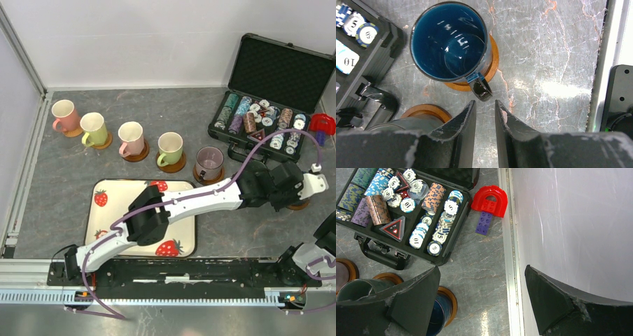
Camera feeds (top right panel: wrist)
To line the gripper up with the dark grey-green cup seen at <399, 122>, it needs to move 100 millimeters to the left.
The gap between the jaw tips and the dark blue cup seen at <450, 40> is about 120 millimeters.
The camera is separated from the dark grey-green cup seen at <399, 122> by 175 millimeters.
